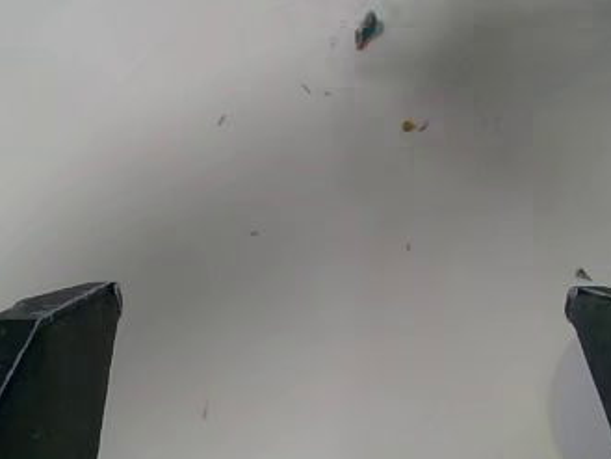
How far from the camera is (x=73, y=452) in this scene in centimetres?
8.1

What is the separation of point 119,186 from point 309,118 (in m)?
0.10

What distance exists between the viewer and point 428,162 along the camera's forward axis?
350mm

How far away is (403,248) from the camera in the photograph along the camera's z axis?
0.33m

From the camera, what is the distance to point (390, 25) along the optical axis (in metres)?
0.40

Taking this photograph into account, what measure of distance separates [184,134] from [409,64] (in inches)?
4.80

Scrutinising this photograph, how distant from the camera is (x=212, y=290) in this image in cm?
32.2

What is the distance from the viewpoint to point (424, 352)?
297 mm

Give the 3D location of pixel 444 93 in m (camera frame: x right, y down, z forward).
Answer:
(0.070, -0.068, 0.372)

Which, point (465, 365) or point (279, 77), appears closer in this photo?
point (465, 365)

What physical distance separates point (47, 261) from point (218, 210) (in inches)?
3.26

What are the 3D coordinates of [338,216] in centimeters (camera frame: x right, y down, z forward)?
(1.5, -0.6, 33.7)

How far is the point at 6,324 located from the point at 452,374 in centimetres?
23.9

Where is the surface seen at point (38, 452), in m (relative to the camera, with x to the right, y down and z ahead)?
(-0.026, 0.022, 0.071)

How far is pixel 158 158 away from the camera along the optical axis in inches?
14.39

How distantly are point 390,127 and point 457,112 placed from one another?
34 mm

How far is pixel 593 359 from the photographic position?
10.0 cm

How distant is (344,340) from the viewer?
0.30m

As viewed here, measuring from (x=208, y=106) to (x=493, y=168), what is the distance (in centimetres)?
14.7
